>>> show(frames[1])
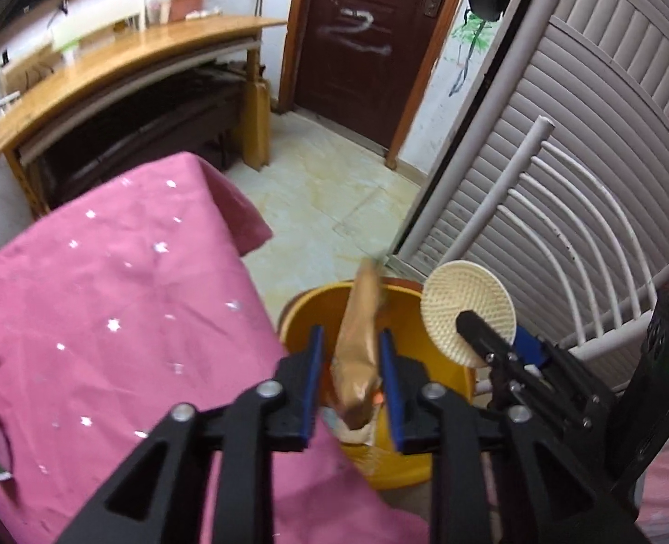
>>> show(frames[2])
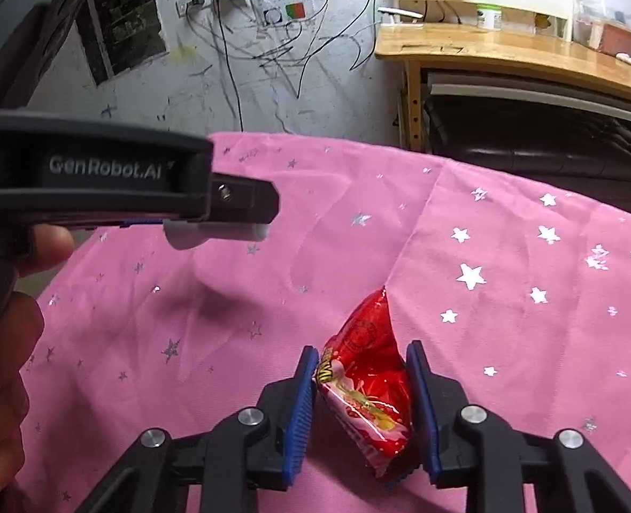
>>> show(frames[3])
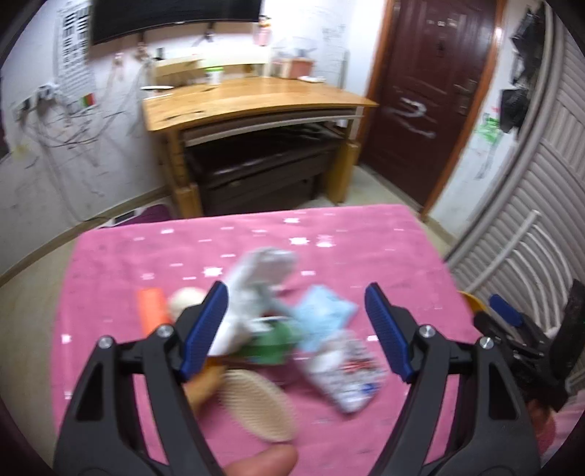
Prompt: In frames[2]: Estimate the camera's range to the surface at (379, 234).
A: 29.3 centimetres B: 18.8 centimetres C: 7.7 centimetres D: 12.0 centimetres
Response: B

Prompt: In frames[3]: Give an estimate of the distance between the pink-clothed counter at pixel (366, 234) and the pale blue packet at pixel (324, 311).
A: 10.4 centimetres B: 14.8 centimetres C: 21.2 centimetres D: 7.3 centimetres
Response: B

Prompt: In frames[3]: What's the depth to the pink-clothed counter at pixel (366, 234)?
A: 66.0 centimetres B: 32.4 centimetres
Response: B

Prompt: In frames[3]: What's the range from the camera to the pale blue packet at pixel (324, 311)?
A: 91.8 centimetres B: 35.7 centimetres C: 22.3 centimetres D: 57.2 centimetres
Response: C

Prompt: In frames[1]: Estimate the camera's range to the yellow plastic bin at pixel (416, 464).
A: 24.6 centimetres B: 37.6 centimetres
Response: A

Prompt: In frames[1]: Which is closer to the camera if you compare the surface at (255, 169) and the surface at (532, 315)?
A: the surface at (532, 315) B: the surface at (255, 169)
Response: A

